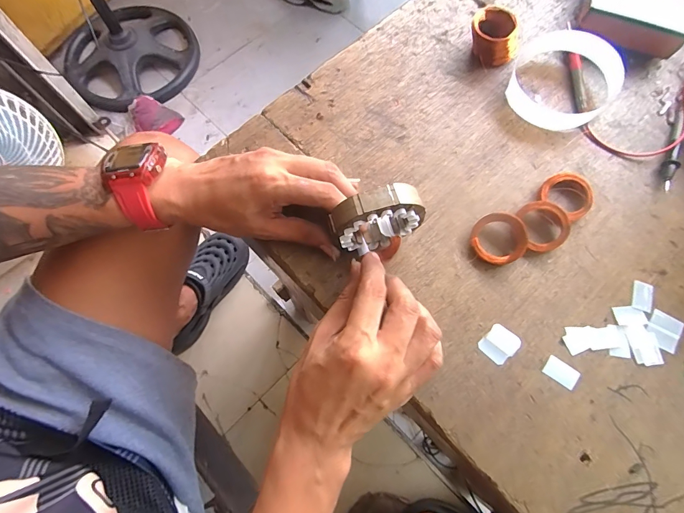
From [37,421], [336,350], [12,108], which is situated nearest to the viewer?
[336,350]

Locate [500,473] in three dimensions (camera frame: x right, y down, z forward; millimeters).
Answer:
(115, 157, 263)

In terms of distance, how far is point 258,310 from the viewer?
0.796 metres

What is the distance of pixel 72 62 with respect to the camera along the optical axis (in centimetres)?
125.1

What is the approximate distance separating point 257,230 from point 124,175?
105 mm

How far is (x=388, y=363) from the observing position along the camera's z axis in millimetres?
237

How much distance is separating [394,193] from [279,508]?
22.8cm

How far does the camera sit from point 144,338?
386 mm

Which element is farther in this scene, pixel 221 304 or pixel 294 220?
pixel 221 304

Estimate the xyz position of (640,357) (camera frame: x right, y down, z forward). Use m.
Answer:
(0.238, 0.080, 0.289)

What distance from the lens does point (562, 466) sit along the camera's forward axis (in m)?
0.264

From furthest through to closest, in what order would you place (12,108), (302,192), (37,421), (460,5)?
(12,108)
(460,5)
(37,421)
(302,192)

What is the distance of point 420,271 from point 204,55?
1279mm

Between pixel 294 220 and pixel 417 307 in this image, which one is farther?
pixel 294 220

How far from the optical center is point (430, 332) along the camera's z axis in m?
0.247

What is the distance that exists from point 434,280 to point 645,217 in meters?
0.204

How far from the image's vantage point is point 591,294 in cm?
30.7

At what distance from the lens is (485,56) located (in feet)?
1.262

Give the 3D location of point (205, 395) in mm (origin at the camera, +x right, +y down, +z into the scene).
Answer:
(-280, 284, 744)

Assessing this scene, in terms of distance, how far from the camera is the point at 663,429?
0.274m

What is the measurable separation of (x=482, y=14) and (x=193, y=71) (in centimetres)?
113.1

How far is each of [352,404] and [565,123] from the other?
326 millimetres

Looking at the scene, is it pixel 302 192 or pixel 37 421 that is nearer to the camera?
pixel 302 192
